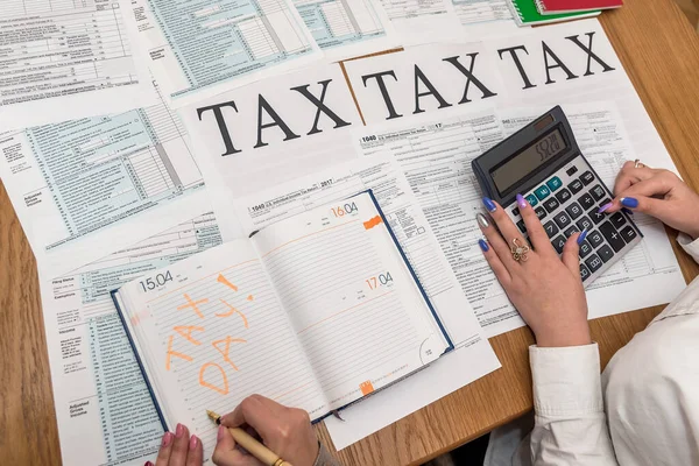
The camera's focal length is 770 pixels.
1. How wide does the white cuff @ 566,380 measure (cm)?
8.9 centimeters
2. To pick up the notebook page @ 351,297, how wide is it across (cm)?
12.0 centimeters
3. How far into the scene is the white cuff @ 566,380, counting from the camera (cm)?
74.9 centimeters
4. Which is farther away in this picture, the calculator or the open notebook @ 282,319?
the calculator
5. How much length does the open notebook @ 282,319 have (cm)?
27.1 centimeters
